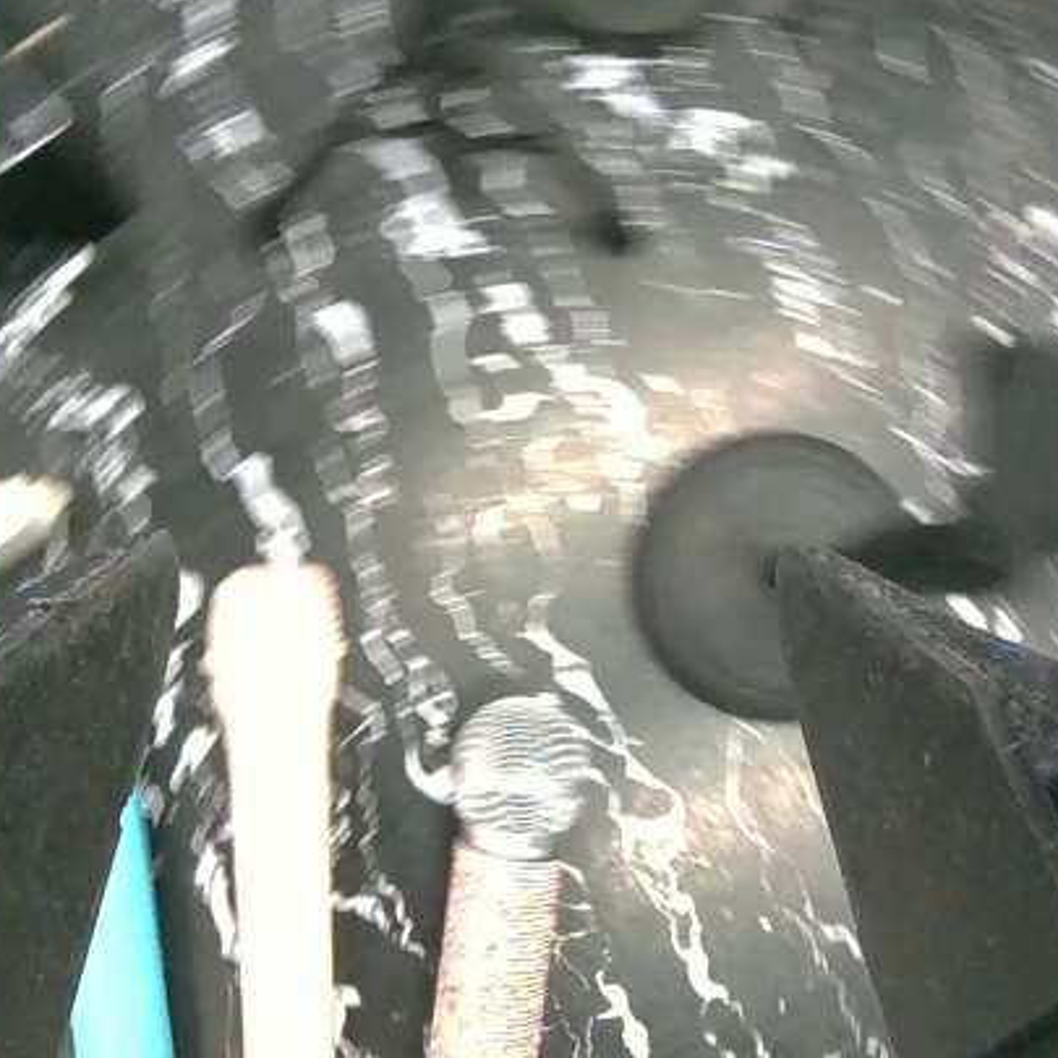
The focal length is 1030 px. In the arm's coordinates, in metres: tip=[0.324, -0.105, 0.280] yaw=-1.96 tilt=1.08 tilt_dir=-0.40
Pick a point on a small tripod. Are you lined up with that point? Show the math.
Small tripod: at (445, 53)
Where the gripper would land, going straight down: (462, 619)
Gap right in the image ≈ -0.011 m
Gap up in the image ≈ 0.245 m
Image right, in the arm's axes = (cos(yaw), sin(yaw)) = (cos(-1.96), sin(-1.96)) = (-0.379, -0.925)
Image up, in the arm's axes = (-sin(yaw), cos(yaw)) = (0.925, -0.379)
Move = gap right · image right + gap up · image up = -0.011 · (-0.379, -0.925) + 0.245 · (0.925, -0.379) = (0.231, -0.083) m
New position = tip + move = (0.324, -0.105) + (0.231, -0.083) = (0.555, -0.188) m
Distance to move = √(0.231² + (-0.083)²) = 0.245 m
Lined up (within 0.02 m)? 0.245 ≥ 0.02, so no
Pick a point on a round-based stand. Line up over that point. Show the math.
Round-based stand: at (764, 495)
Where the gripper would land, going straight down: (462, 619)
Gap right in the image ≈ 0.122 m
Gap up in the image ≈ 0.051 m
Image right, in the arm's axes = (cos(yaw), sin(yaw)) = (cos(-1.96), sin(-1.96)) = (-0.379, -0.925)
Image up, in the arm's axes = (-sin(yaw), cos(yaw)) = (0.925, -0.379)
Move = gap right · image right + gap up · image up = 0.122 · (-0.379, -0.925) + 0.051 · (0.925, -0.379) = (0.001, -0.132) m
New position = tip + move = (0.324, -0.105) + (0.001, -0.132) = (0.325, -0.237) m
Distance to move = √(0.001² + (-0.132)²) = 0.132 m
Lined up before the move (within 0.02 m)? 0.132 ≥ 0.02, so no
